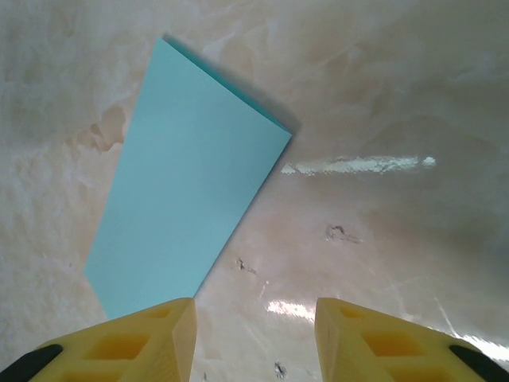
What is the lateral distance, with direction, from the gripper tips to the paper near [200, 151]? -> Left: 29 mm.
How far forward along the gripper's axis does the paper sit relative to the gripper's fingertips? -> 91 mm.
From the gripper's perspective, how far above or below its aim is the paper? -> Up: 20 mm.
